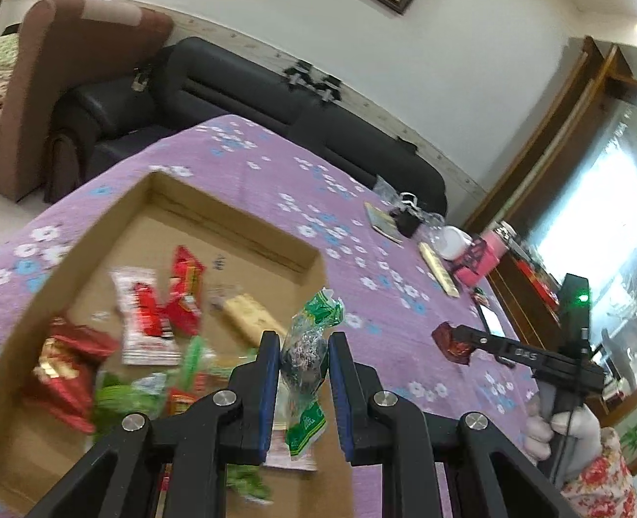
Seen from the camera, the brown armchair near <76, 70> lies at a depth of 723 mm.
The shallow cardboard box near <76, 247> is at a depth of 150 mm.
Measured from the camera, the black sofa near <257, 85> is 1296 mm away.
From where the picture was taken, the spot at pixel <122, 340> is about 160 mm away.
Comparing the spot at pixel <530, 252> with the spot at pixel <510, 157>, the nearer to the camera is the spot at pixel <530, 252>.
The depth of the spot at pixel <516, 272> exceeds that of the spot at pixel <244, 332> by 986 mm.
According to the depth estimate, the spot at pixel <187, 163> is 364 mm from the camera.
